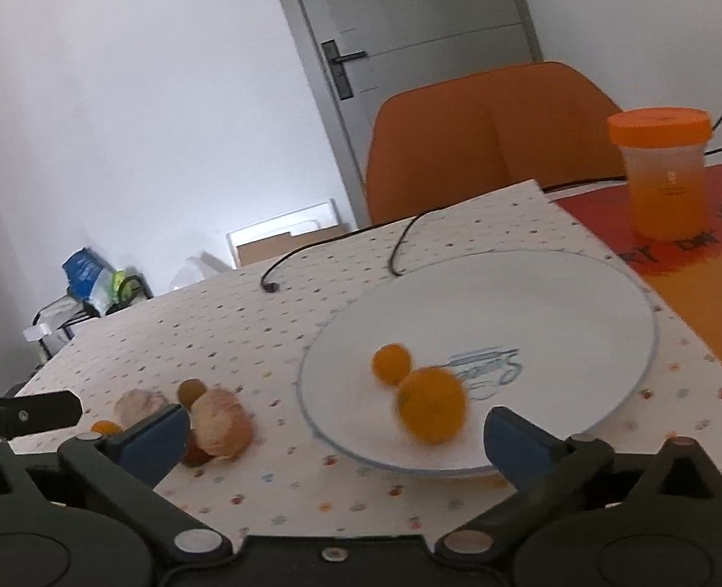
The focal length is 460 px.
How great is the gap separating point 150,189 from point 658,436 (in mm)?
1959

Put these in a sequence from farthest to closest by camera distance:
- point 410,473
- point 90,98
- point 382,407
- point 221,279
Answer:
point 90,98 → point 221,279 → point 382,407 → point 410,473

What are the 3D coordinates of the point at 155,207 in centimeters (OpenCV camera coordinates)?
(-86.7, -36.8, 179.8)

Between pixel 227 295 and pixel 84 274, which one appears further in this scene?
pixel 84 274

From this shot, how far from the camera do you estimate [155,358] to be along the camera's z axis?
1.434 ft

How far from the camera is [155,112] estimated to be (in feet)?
5.349

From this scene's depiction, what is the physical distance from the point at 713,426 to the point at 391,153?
0.625 metres

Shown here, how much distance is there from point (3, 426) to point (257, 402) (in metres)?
0.188

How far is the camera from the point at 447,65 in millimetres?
1538

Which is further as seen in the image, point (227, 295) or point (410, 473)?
point (227, 295)

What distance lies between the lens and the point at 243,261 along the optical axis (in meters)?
1.822

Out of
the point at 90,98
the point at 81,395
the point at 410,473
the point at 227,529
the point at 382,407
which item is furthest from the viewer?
the point at 90,98

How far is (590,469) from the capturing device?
0.074m

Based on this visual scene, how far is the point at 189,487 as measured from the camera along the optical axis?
0.251 meters

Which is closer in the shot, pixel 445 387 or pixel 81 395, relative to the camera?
pixel 445 387

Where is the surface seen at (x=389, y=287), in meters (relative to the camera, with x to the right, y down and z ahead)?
(0.021, -0.004, 0.336)

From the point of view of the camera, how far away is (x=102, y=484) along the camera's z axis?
0.212 ft

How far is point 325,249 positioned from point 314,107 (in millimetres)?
1247

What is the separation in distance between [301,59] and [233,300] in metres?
1.347

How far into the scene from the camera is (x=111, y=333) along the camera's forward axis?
0.560 m

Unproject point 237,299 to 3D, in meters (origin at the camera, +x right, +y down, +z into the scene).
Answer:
(-0.142, 0.006, 0.518)

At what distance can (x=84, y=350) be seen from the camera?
53.1 centimetres

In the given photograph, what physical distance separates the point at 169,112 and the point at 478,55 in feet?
4.003
